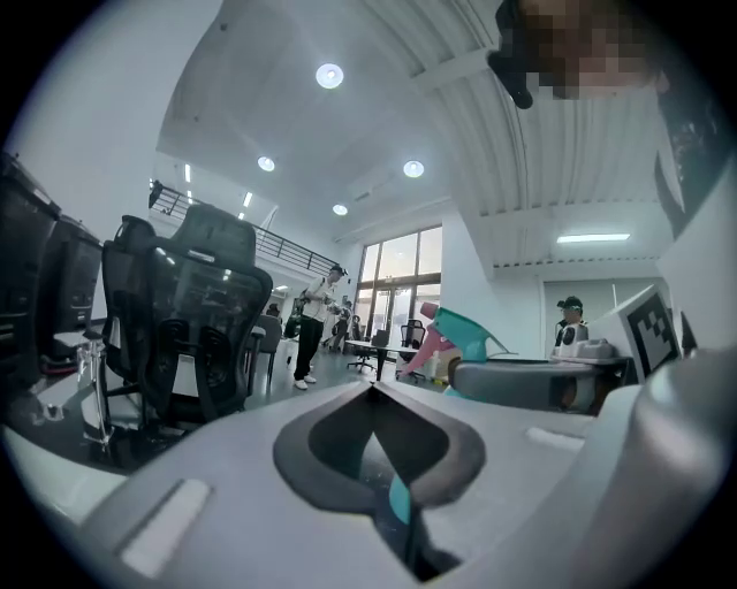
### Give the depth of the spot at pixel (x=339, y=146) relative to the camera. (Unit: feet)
Close to 11.9 ft.

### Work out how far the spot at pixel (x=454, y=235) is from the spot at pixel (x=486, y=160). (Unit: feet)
Somewhere around 10.6 ft.

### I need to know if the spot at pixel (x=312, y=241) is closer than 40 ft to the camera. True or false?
True

